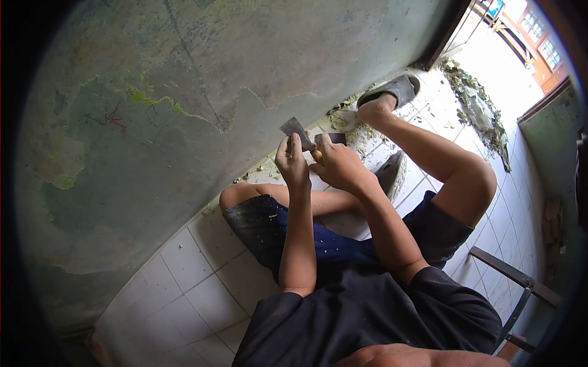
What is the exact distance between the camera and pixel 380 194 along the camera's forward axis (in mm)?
316

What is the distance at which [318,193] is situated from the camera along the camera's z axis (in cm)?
61.2

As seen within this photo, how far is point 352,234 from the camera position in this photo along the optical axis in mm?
596

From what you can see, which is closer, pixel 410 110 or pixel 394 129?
pixel 394 129

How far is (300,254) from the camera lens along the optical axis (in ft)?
1.295

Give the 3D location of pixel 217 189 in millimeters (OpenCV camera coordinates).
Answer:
(-287, 18, 598)

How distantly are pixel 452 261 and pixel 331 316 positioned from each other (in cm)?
59.4

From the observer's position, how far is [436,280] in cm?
23.5

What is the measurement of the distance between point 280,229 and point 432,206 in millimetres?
385

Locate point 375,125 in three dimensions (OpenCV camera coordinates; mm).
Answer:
(248, -198, 582)

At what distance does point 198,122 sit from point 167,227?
0.471 meters

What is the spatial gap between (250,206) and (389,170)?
16.95 inches

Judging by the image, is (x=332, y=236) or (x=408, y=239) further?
(x=332, y=236)

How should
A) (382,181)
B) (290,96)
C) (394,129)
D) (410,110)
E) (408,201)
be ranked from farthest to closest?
1. (410,110)
2. (408,201)
3. (382,181)
4. (394,129)
5. (290,96)

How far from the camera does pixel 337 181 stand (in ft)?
1.086

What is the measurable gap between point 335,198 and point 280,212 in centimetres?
18.4

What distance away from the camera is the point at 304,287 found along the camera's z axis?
389 mm

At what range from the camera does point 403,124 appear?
48.0 centimetres

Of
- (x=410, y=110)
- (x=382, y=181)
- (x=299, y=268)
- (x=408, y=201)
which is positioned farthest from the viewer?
(x=410, y=110)

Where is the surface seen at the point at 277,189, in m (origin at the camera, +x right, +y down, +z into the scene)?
(-0.070, 0.017, 0.541)

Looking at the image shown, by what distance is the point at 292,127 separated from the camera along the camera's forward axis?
0.424 metres

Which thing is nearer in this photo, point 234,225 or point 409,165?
point 234,225

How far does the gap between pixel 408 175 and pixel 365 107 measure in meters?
0.298
